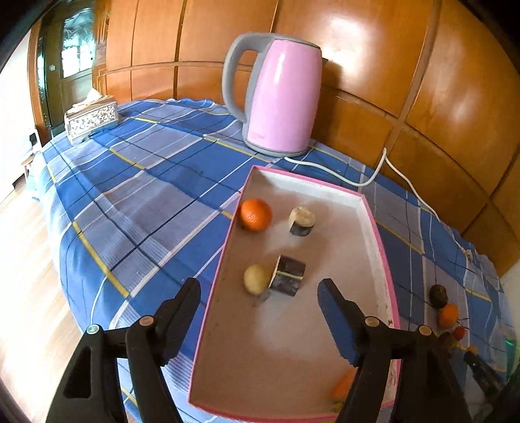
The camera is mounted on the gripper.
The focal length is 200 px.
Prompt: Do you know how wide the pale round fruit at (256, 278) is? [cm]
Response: The pale round fruit at (256, 278): about 2.4 cm.

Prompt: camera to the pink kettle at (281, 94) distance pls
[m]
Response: That's 0.292 m.

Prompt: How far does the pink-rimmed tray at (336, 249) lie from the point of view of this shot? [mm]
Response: 243 mm.

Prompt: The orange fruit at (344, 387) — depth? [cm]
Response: Estimated at 11.7 cm.

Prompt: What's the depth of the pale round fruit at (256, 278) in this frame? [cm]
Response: Close to 17.6 cm.

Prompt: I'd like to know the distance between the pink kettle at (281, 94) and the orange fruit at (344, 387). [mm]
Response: approx 407 mm

